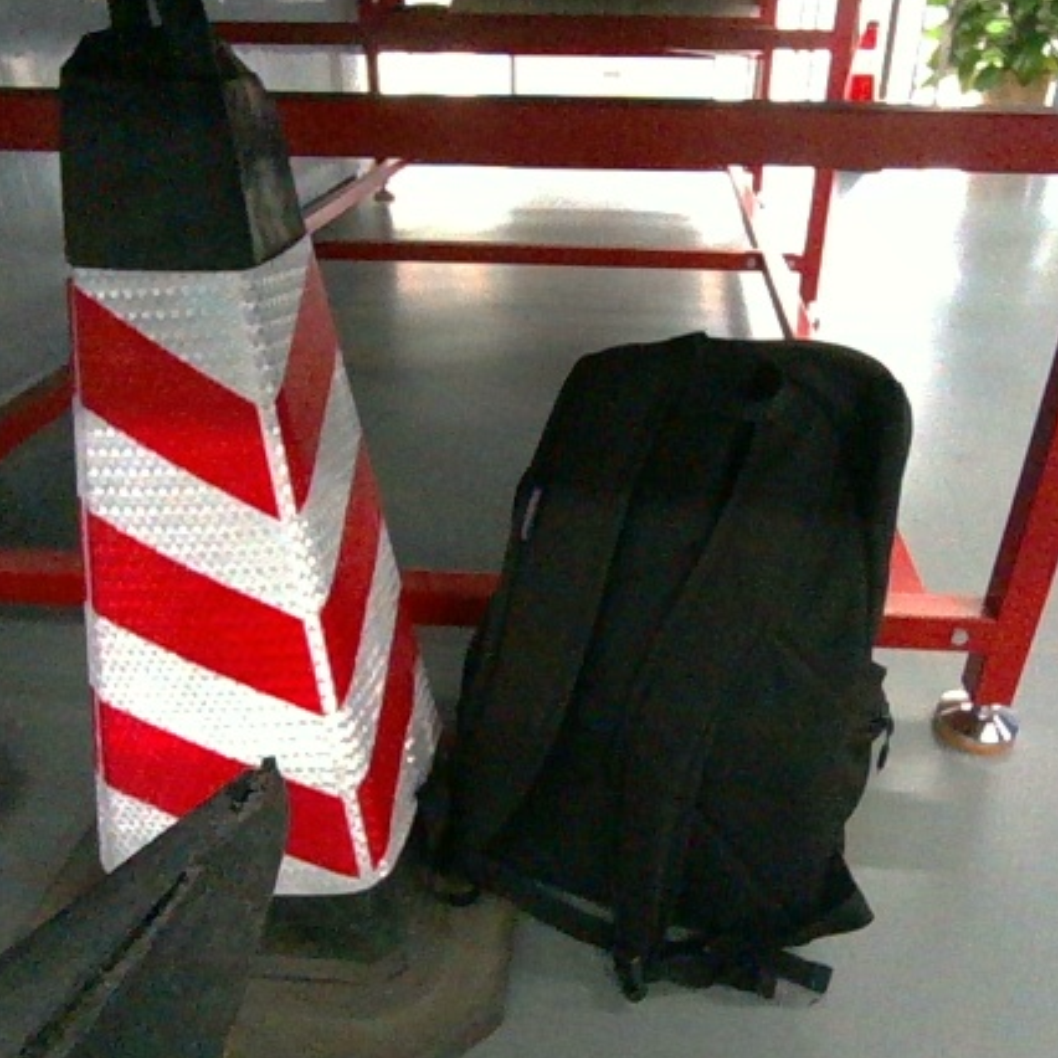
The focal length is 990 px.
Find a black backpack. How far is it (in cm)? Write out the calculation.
Position in the image: (679, 644)
Opposite edges: (636, 997), (705, 335)
Size in pixels = sqrt((705 - 636)**2 + (997 - 335)**2) = 666 px
Actual size ~ 47.3 cm
Depth = focal length * actual size / size in pixels = 990 * 47.3 / 666 = 70.3 cm
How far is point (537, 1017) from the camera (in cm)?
71.8
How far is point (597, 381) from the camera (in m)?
0.666
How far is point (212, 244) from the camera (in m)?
0.508
